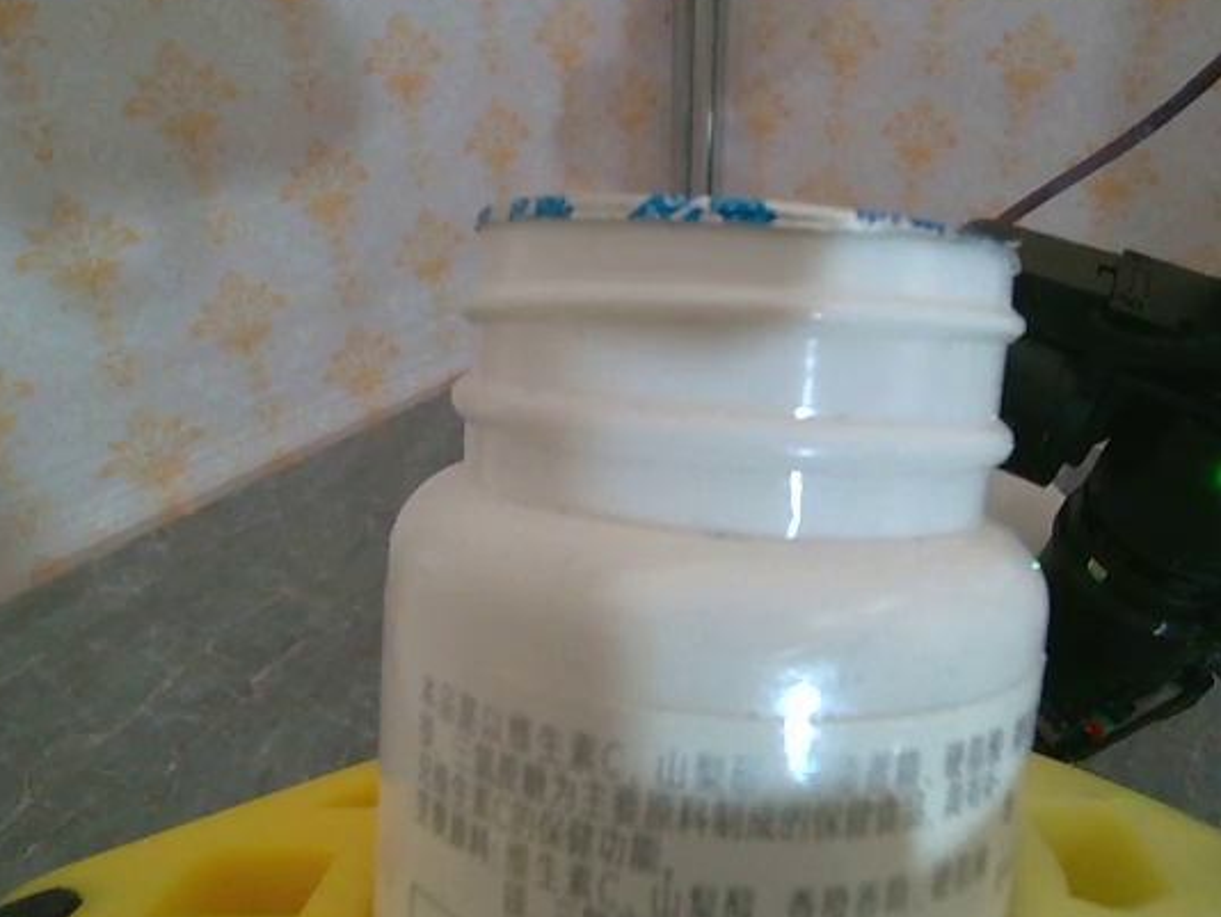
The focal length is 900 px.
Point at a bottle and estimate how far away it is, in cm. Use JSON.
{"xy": [721, 625], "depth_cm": 5.1}
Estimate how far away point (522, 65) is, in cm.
63.8
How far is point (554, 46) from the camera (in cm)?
65.4
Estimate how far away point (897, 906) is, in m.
0.054
